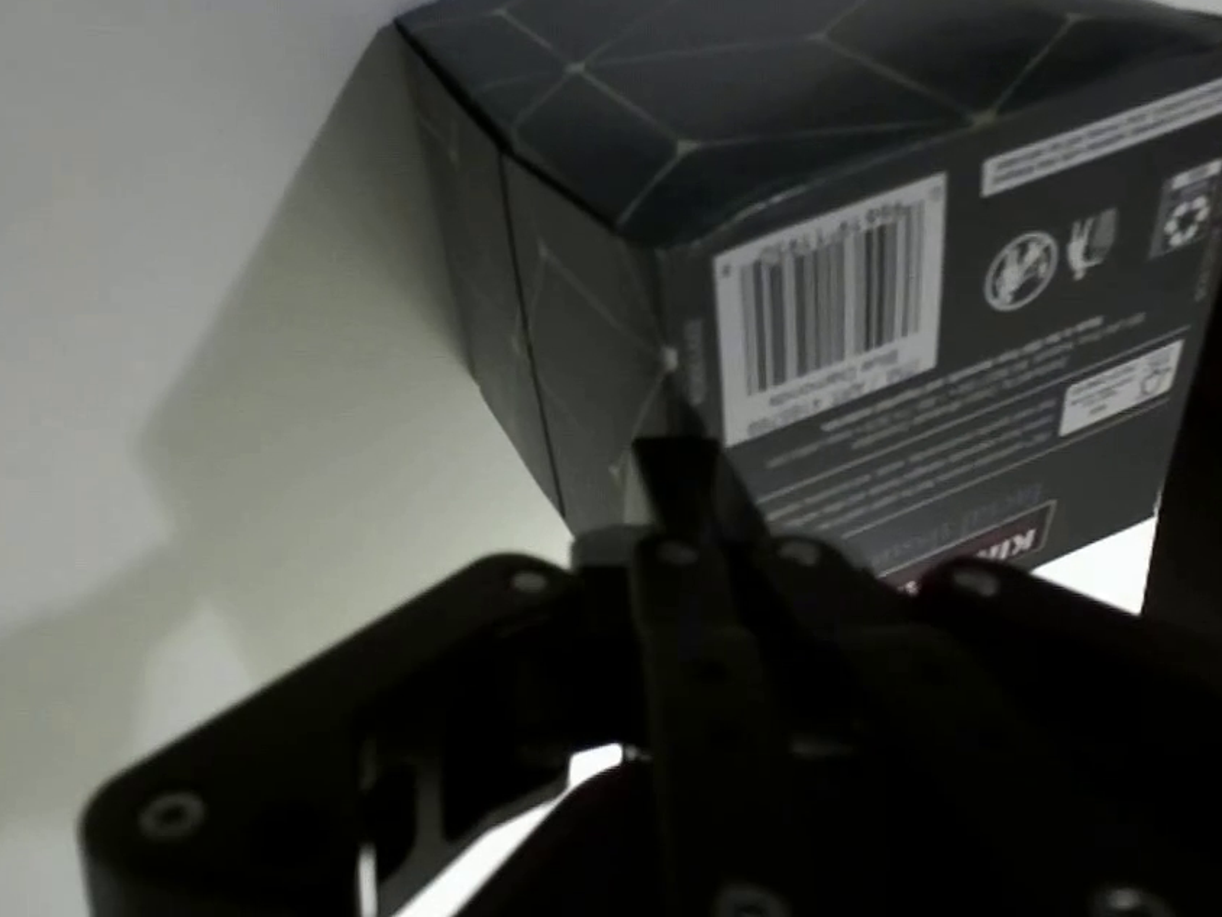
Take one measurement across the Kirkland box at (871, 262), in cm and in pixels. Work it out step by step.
Actual span: about 16.7 cm
Opposite edges: (423, 138), (1196, 353)
Span in the image = sqrt((1196 - 423)^2 + (353 - 138)^2) = 802 px
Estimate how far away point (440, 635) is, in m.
0.11
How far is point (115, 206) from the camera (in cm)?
25.1
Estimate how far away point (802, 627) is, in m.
0.11
